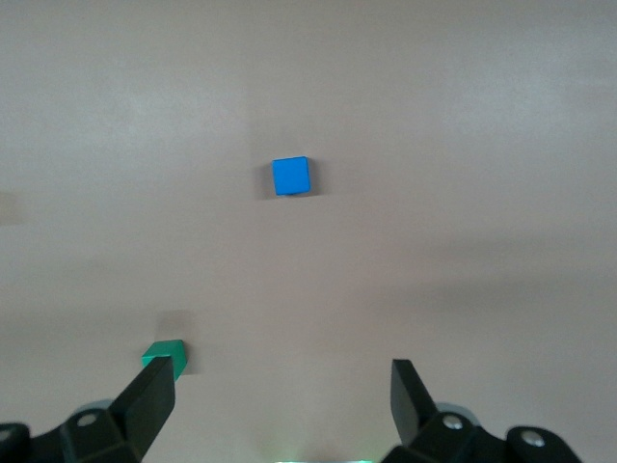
How much should the hand move up or down, in its own frame, to line up with the blue block at <290, 173>?
Answer:
10.1 centimeters up
How far away along the pointing direction is the blue block at <290, 173> from the gripper fingertips?
Answer:
37.3 centimeters
